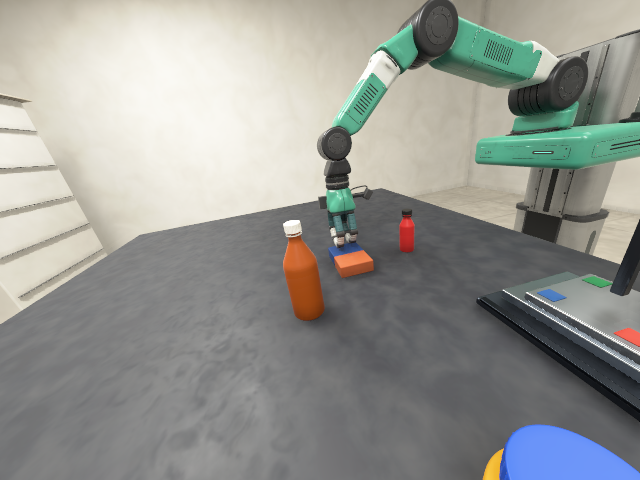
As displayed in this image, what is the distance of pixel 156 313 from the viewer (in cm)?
50.6

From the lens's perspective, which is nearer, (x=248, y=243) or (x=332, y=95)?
(x=248, y=243)

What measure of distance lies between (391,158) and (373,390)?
3.861m

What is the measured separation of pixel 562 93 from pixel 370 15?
137.15 inches

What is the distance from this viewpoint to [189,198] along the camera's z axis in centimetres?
326.6

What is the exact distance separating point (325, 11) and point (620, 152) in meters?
3.579

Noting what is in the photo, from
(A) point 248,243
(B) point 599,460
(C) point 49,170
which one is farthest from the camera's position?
(C) point 49,170

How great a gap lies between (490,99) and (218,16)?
3829 mm

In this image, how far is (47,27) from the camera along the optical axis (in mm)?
2402

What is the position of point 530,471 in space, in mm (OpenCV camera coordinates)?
(109, 120, 117)

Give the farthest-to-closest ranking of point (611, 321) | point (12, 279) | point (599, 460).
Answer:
1. point (12, 279)
2. point (611, 321)
3. point (599, 460)

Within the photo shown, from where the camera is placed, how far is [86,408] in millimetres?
319

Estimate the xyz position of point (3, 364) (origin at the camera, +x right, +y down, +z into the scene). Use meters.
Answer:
(-0.594, 0.234, 0.426)

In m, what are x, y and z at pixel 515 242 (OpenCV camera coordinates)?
(0.483, 0.006, 0.562)

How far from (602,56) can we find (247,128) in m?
3.234

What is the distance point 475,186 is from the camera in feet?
12.998

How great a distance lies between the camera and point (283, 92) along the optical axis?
9.989 feet

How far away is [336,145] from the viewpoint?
0.508 meters

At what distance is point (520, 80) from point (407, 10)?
12.030ft

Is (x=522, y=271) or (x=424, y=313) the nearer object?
(x=424, y=313)

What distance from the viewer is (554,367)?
27.9 cm

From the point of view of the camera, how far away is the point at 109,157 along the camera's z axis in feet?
9.531
